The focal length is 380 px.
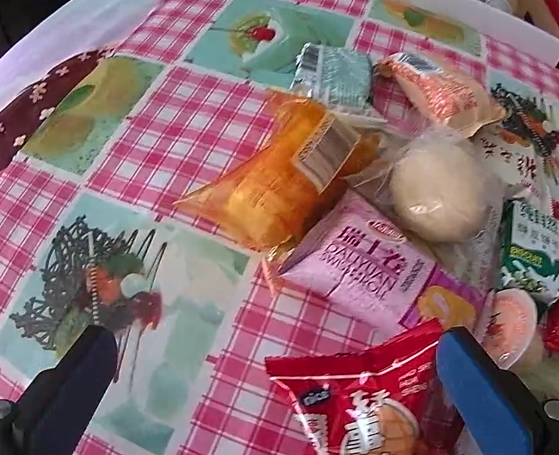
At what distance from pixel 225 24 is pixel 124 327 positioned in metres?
0.26

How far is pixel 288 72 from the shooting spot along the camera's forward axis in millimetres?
274

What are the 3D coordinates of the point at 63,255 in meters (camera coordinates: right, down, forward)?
(-0.124, 0.016, 0.192)

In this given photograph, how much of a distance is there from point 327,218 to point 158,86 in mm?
170

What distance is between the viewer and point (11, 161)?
22.3cm

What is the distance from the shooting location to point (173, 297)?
18.5 centimetres

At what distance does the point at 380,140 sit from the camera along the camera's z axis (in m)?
0.25

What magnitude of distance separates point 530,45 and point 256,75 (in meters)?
0.32

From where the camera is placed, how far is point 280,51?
282 millimetres

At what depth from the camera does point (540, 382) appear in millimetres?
168

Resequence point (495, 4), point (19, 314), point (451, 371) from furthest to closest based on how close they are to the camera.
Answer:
point (495, 4) > point (19, 314) > point (451, 371)

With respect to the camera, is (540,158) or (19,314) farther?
(540,158)

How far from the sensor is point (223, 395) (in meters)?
0.16

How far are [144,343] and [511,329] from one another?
179 mm

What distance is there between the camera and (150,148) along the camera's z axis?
0.761 ft

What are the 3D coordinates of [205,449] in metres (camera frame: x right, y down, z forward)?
(-0.033, 0.102, 0.150)

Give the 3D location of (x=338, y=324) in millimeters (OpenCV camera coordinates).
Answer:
(30, 48, 184)

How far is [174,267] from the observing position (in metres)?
0.19

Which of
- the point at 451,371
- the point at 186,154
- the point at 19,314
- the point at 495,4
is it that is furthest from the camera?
the point at 495,4

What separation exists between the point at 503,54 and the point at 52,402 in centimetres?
41.5

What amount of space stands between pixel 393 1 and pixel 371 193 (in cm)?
26.4

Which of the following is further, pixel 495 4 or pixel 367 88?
pixel 495 4

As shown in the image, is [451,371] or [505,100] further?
[505,100]
